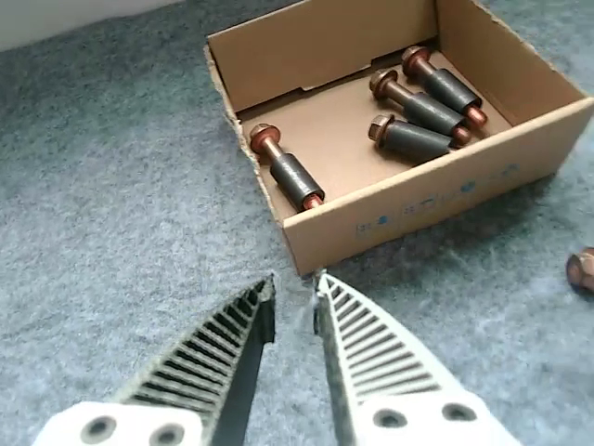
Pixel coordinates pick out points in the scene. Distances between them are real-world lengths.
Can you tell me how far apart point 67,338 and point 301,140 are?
0.578ft

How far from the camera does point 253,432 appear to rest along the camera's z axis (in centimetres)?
18.5

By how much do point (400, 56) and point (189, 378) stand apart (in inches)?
10.72

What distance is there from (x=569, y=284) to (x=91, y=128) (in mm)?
321

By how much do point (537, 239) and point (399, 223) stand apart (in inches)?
2.74

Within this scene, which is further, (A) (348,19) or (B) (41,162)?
(B) (41,162)

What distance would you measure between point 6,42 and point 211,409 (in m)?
0.452

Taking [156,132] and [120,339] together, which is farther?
[156,132]

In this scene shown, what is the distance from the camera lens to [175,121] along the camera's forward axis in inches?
11.98

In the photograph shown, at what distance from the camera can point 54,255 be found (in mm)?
257

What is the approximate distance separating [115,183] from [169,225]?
58 millimetres

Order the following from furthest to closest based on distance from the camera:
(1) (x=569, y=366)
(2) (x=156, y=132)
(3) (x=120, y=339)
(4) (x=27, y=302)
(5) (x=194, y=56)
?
(5) (x=194, y=56)
(2) (x=156, y=132)
(4) (x=27, y=302)
(3) (x=120, y=339)
(1) (x=569, y=366)

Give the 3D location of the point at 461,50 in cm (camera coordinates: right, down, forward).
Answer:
(10.6, -11.0, 27.0)

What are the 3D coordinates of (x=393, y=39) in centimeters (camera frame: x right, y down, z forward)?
(6.6, -12.4, 28.5)

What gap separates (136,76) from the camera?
340mm

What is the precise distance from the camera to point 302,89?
0.967 ft

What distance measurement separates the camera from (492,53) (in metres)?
0.243

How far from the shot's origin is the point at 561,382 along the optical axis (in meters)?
0.175

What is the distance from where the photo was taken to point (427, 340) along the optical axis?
19.4 cm

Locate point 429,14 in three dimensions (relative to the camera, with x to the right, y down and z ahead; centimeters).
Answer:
(8.9, -13.9, 28.2)

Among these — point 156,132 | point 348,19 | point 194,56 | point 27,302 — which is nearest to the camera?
point 27,302

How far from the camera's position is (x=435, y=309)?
20.0cm
